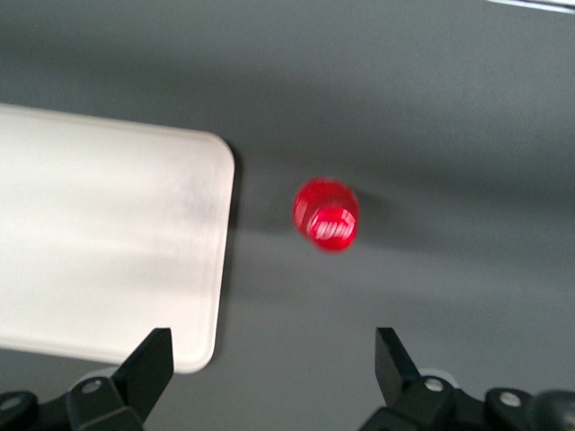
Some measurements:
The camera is 374 millimeters above the tabletop.
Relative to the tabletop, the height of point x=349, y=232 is 181 millimeters.
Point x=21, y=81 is 0 millimeters above the tabletop.
